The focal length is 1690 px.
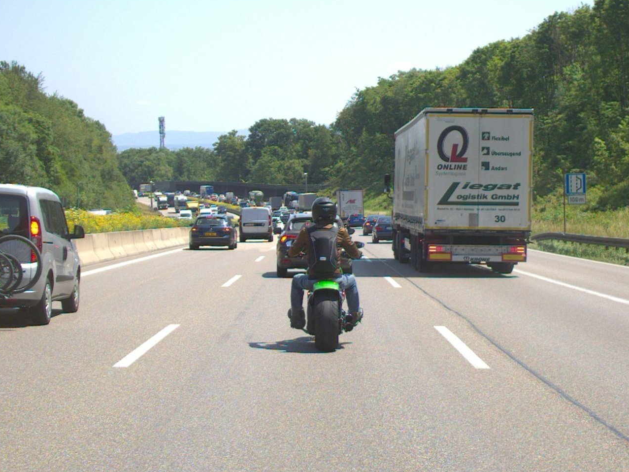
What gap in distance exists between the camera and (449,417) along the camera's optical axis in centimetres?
1247

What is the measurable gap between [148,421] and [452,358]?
596 centimetres

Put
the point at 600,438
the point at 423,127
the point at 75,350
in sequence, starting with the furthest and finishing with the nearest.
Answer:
the point at 423,127
the point at 75,350
the point at 600,438

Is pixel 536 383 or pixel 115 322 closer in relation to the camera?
pixel 536 383

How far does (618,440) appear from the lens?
1117cm

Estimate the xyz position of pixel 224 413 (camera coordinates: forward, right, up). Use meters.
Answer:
(12.50, -0.66, -1.31)

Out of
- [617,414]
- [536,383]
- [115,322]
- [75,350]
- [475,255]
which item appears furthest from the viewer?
[475,255]

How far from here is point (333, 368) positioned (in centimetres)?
1625

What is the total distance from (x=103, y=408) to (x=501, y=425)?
120 inches

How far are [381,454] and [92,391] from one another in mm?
4027

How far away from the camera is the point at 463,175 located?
39.3m

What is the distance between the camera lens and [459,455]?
10483 millimetres

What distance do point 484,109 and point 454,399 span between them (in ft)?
85.6

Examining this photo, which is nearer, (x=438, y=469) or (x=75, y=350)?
(x=438, y=469)

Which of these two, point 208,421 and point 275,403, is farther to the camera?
point 275,403

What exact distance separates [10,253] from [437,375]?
713cm

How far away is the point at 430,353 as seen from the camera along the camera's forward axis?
18092 mm

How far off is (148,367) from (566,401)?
4535 millimetres

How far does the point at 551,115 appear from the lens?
39.1 meters

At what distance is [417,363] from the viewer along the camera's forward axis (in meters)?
16.8

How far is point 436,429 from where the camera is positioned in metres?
11.8

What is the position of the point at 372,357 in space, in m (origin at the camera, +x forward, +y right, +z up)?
(17.48, 0.60, -1.25)

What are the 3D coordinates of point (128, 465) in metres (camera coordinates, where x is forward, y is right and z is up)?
(10.04, -1.10, -1.36)
